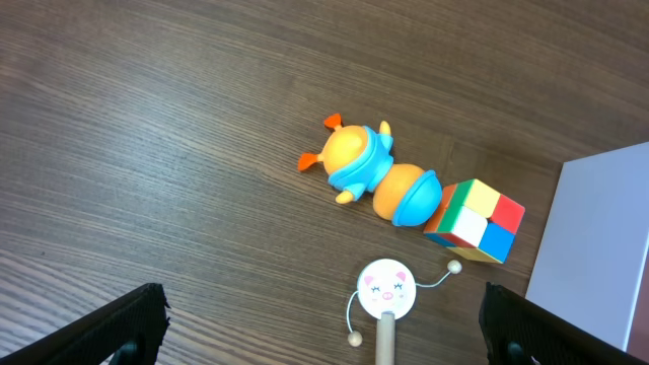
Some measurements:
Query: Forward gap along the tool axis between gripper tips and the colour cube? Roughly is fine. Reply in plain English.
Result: Along where the gripper points, the separation between its tips and the colour cube is 14 centimeters.
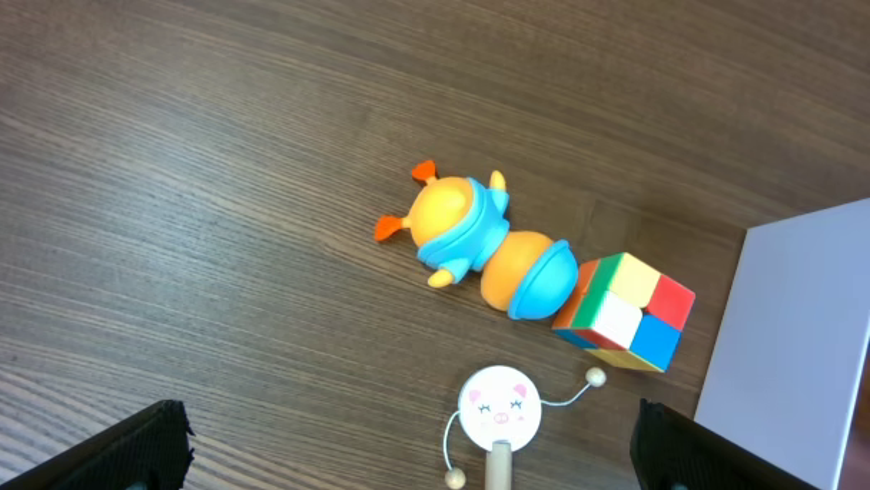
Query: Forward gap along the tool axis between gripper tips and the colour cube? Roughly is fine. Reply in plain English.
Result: Along where the gripper points, the separation between its tips and the colour cube is 14 centimeters.
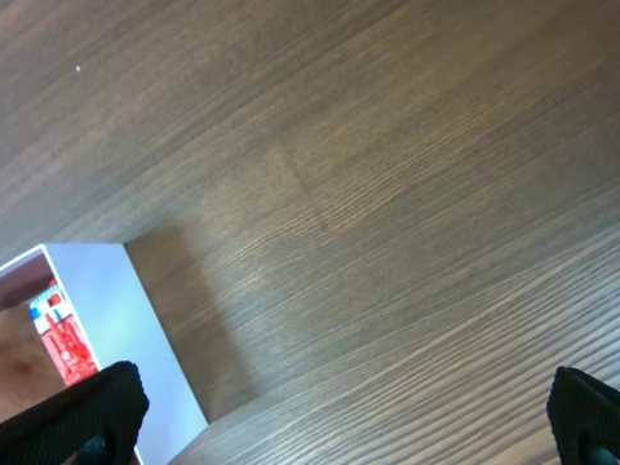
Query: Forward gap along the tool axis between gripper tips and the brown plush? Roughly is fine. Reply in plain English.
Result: Along where the gripper points, the separation between its tips and the brown plush is 18 centimeters.
